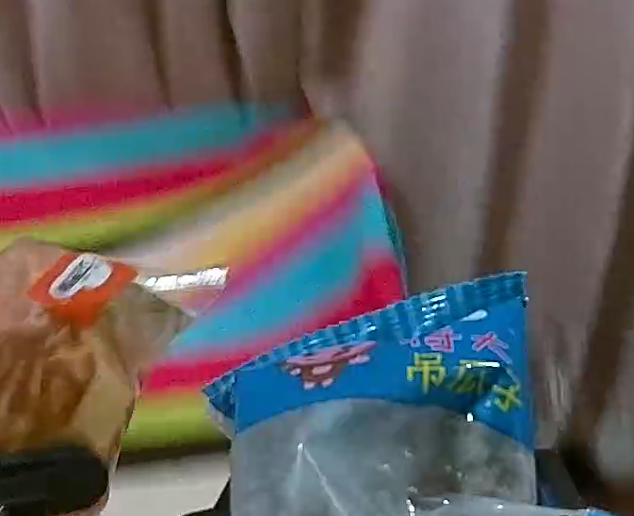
the point at column 297, row 48-to-point at column 602, row 453 depth gap: 9.3 inches
the point at column 215, row 67 z-depth: 28.9 inches
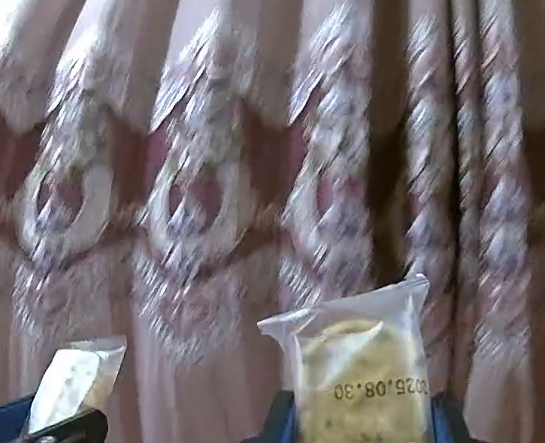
the point at column 145, row 121 z-depth: 36.0 inches
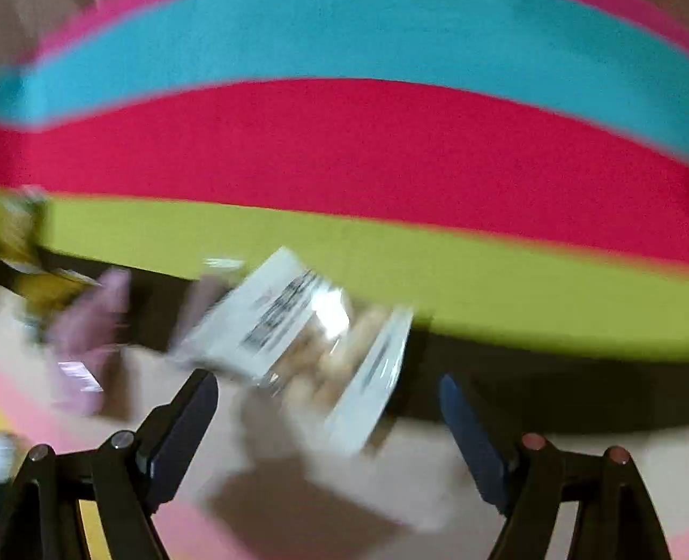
the point at column 126, row 107 z-depth: 5.9 inches
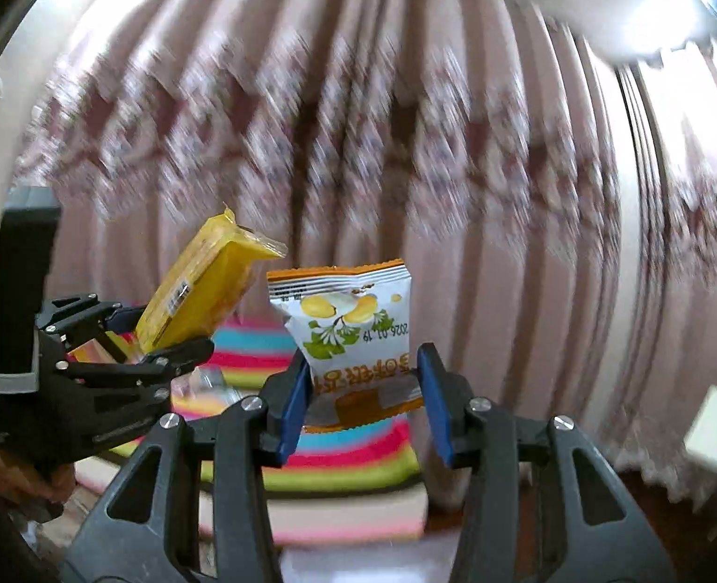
the point at column 198, row 144 z-depth: 25.4 inches
